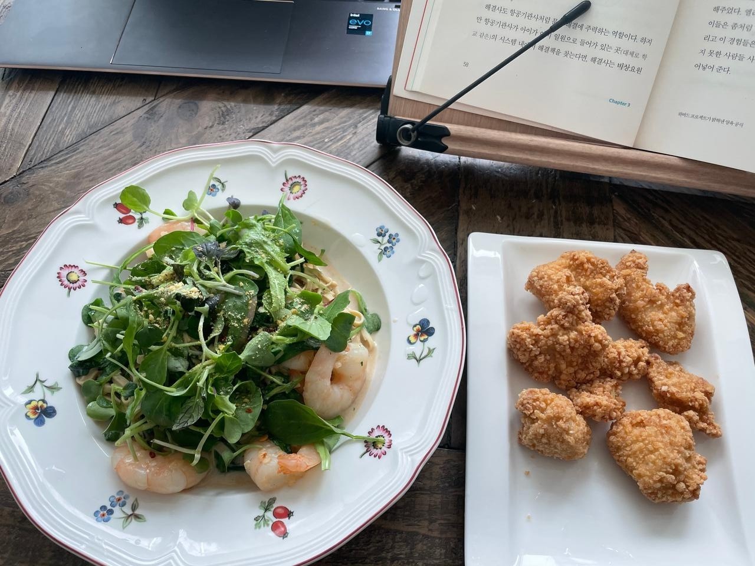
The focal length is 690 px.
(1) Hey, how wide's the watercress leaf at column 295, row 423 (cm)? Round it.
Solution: It measures about 2 cm.
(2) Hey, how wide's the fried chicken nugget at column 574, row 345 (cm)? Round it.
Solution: It measures about 6 cm.
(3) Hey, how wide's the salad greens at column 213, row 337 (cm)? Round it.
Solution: It measures about 15 cm.
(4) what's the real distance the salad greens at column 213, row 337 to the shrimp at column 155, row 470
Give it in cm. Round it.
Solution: The distance is about 7 cm.
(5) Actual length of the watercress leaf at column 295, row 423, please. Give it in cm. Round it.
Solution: My estimate is 4 cm.
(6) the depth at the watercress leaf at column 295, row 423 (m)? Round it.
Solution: It's 0.35 m away.
